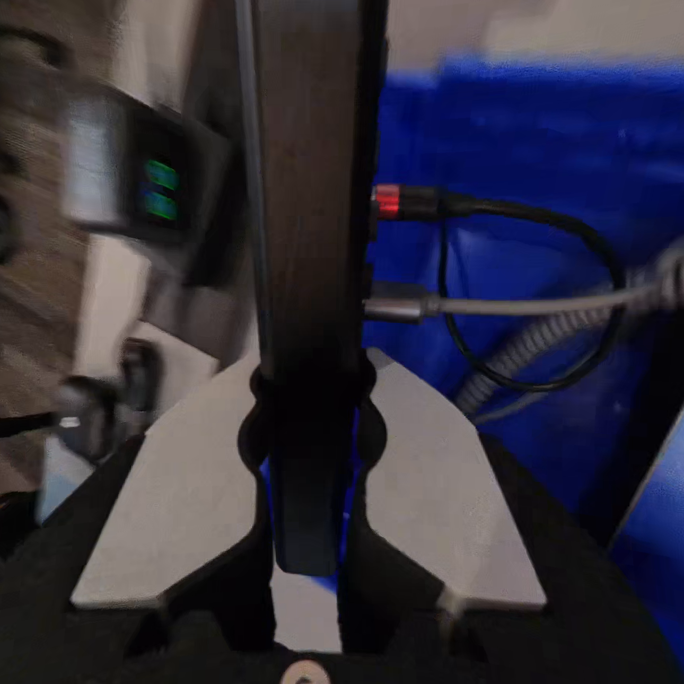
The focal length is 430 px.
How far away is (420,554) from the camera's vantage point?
6.5 centimetres

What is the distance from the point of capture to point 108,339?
0.378 metres

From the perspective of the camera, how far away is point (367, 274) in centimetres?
11.2

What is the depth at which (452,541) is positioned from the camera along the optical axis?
2.69 inches

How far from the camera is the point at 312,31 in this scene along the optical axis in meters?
0.071

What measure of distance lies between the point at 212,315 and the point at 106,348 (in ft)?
0.425

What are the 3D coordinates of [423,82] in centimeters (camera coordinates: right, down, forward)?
(2.8, -9.0, 16.8)

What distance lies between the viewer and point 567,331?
215 mm

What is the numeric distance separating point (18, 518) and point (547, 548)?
1.000 metres

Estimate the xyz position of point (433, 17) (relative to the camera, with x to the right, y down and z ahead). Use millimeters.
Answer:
(47, -171, 259)

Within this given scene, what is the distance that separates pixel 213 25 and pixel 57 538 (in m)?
0.352

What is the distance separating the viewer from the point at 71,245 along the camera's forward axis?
4.496 feet

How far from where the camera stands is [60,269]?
1.400 meters

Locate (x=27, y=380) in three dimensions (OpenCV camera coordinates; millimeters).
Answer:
(-1186, 155, 1514)

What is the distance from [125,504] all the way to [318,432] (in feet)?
0.167

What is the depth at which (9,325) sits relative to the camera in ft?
5.038

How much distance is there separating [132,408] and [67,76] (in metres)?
1.431
